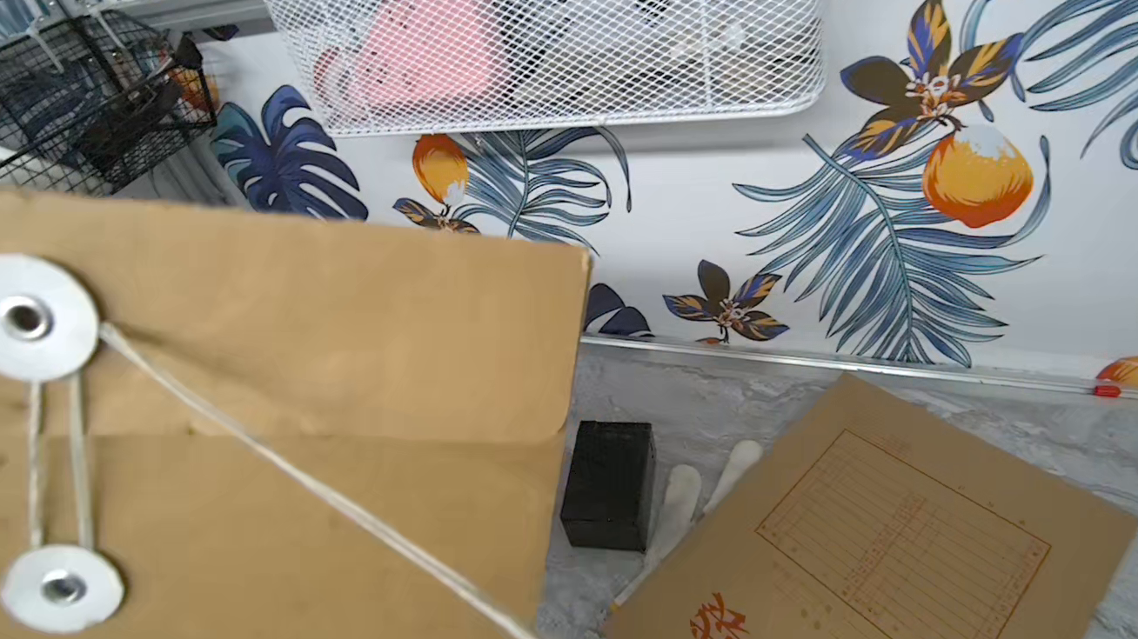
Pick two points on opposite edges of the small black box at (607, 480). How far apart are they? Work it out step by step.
Physical size ≈ 10.6 cm
Endpoints: (602, 547), (613, 423)
Apparent size = √((613 − 602)² + (547 − 423)²) = 124 px
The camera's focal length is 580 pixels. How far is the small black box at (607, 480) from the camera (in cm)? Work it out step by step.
Depth = focal length × physical size ÷ apparent size = 580 × 10.6 ÷ 124 = 49.6 cm
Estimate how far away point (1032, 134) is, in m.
0.443
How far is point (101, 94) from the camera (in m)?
0.655
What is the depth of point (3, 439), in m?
0.132
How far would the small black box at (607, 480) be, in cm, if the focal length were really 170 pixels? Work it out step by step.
Depth = focal length × physical size ÷ apparent size = 170 × 10.6 ÷ 124 = 14.5 cm
